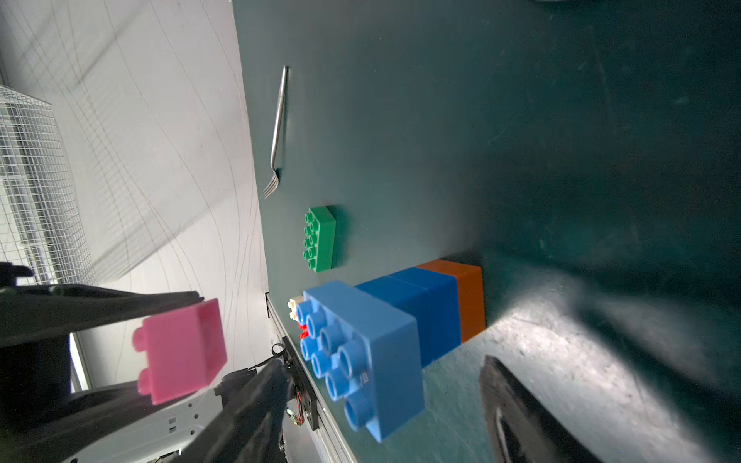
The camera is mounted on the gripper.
Query: Rejecting the object shown lower in the frame, which of the light blue brick near [361, 344] or the green brick near [320, 219] would be chosen?
Result: the green brick
Query: Under the convention that brightness falls off with distance from the lens in a depth image, which object shows up more dimly, the green brick near [320, 219] or the light blue brick near [361, 344]?
Result: the green brick
Query: With y pointing up, when moving the mouse from the green brick near [320, 219] to the light blue brick near [361, 344], is the vertical offset positive or negative?
Result: negative
